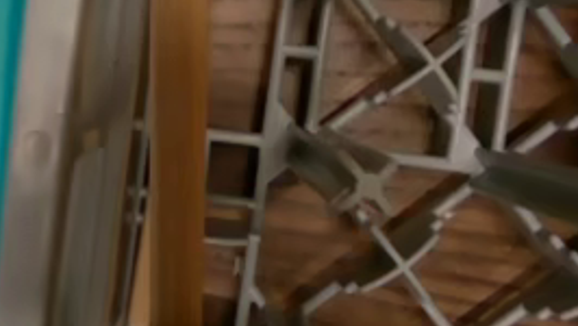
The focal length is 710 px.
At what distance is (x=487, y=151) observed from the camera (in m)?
0.205

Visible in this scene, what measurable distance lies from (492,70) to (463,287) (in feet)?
0.219

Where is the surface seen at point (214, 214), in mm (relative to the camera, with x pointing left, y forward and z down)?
(23, 207, 15)

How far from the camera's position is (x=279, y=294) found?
0.724 feet

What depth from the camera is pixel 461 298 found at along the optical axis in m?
0.227

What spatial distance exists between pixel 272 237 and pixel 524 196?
74 mm

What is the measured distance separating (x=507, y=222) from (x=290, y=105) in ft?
0.248

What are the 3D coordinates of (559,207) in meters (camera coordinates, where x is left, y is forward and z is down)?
(-0.057, 0.164, 0.009)

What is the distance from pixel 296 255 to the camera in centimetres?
22.1

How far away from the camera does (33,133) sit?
4.39 inches

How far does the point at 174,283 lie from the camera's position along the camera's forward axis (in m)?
0.087

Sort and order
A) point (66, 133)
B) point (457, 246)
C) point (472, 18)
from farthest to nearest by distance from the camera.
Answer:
point (457, 246) → point (472, 18) → point (66, 133)

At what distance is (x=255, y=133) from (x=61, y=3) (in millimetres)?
107

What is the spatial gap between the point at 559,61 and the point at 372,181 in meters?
0.117

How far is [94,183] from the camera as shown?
0.145 m

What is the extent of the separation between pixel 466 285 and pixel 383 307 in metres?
0.026

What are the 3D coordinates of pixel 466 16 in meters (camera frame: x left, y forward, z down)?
(-0.048, 0.204, -0.041)

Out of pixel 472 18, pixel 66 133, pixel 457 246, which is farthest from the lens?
pixel 457 246

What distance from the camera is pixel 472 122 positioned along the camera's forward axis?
0.213 meters

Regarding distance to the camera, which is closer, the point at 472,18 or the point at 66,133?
the point at 66,133

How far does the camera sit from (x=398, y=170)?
0.217m

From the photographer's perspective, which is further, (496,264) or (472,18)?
(496,264)

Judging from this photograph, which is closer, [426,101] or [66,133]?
[66,133]
